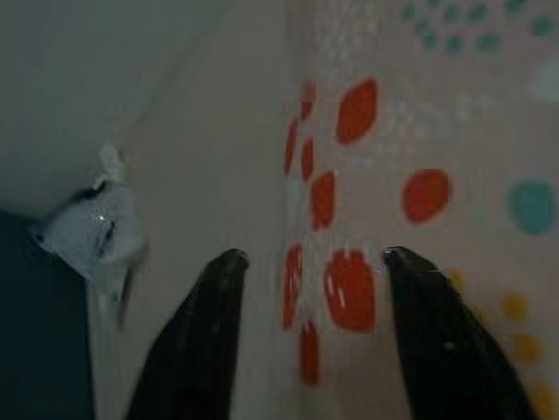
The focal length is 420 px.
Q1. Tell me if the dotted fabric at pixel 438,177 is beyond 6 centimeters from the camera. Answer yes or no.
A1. Yes

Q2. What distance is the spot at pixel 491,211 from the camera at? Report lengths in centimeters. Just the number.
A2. 12.3

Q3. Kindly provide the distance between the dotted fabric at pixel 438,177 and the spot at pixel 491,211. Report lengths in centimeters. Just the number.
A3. 2.2

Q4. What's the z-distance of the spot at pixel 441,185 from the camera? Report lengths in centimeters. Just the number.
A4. 13.8

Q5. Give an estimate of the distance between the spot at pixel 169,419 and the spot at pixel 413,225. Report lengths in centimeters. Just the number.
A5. 10.2

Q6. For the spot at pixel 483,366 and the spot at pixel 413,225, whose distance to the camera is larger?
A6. spot at pixel 413,225

